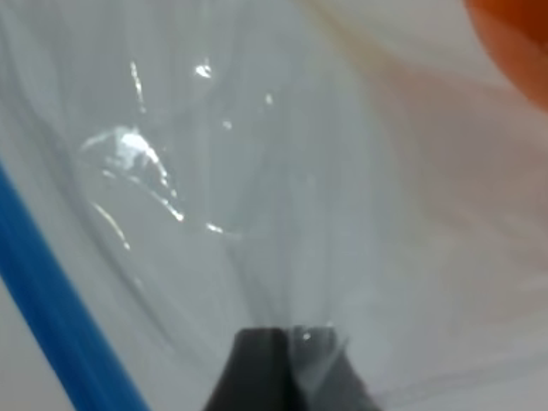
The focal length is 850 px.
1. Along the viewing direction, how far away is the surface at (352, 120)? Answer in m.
~0.268 m
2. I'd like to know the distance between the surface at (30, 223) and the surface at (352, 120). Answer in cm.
~15.7 cm
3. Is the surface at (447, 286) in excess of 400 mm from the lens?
no
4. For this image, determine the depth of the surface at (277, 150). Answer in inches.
~11.2 in
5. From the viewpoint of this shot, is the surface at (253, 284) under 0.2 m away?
no
